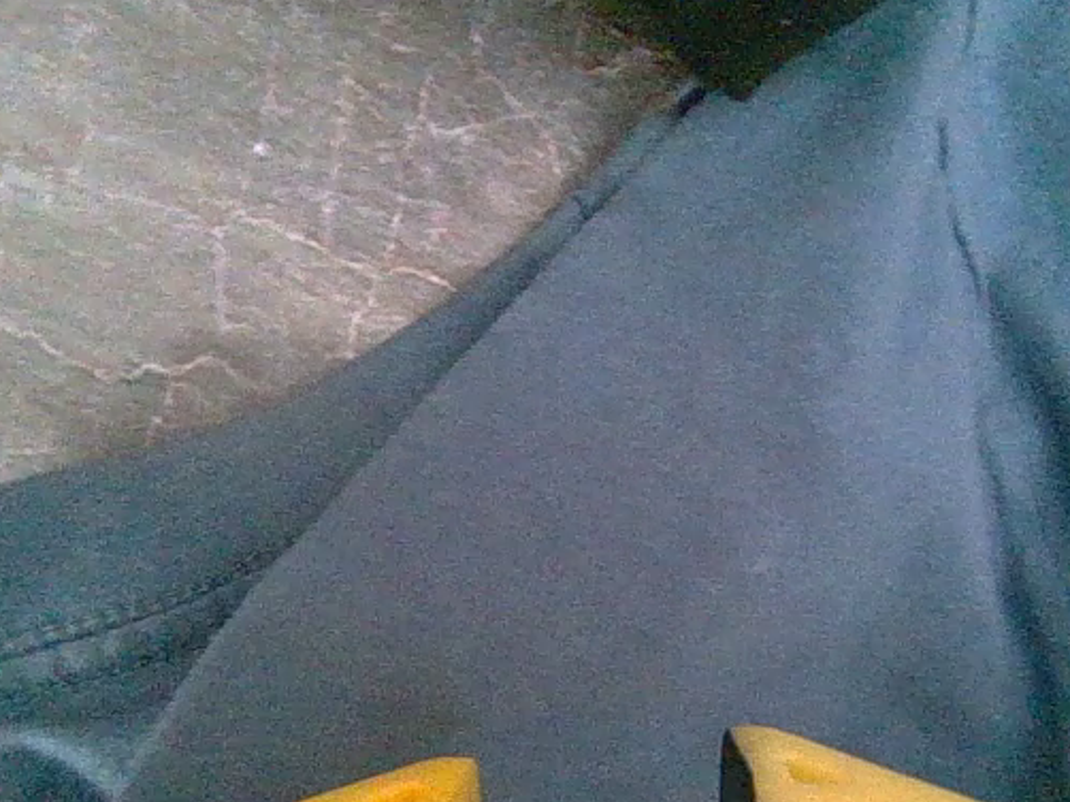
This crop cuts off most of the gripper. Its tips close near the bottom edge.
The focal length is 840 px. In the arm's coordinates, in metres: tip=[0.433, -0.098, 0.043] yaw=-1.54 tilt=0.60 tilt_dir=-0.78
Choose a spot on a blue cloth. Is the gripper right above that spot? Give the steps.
Blue cloth: at (857, 431)
Where the gripper would land: (521, 708)
Gap right in the picture ≈ 0.053 m
Gap up in the picture ≈ 0.037 m
Picture right, in the arm's axes = (cos(yaw), sin(yaw)) = (cos(-1.54), sin(-1.54)) = (0.031, -1.000)
Picture up, in the arm's axes = (-sin(yaw), cos(yaw)) = (1.000, 0.031)
Move = gap right * picture right + gap up * picture up = 0.053 * (0.031, -1.000) + 0.037 * (1.000, 0.031) = (0.039, -0.052) m
Target = tip + move = (0.433, -0.098) + (0.039, -0.052) = (0.472, -0.150) m
Length of the move = sqrt(0.039^2 + (-0.052)^2) = 0.065 m
Lined up (within 0.02 m)? 0.065 >= 0.02, so no
